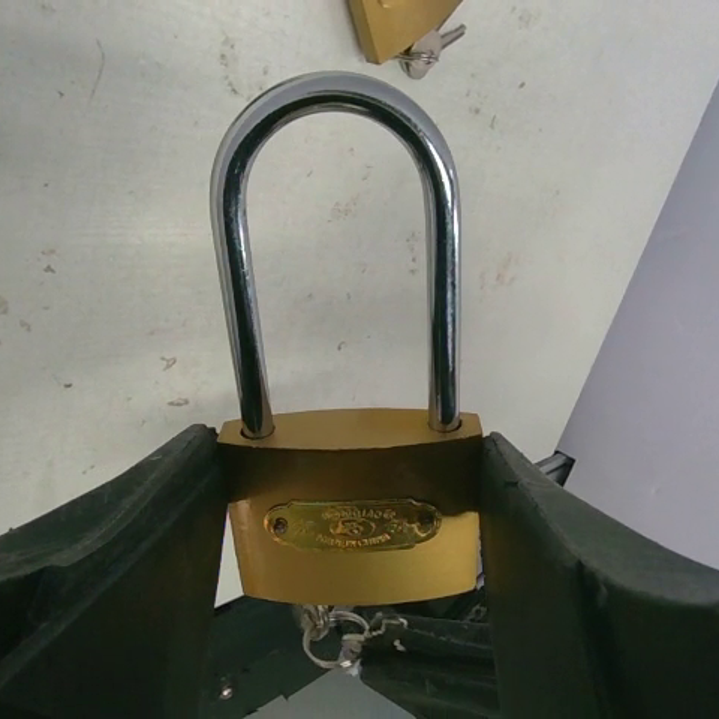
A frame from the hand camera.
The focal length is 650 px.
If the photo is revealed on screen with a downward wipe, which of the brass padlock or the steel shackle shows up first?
The steel shackle

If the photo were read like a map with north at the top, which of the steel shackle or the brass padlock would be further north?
The steel shackle

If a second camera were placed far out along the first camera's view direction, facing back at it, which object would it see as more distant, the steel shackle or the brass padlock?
The brass padlock

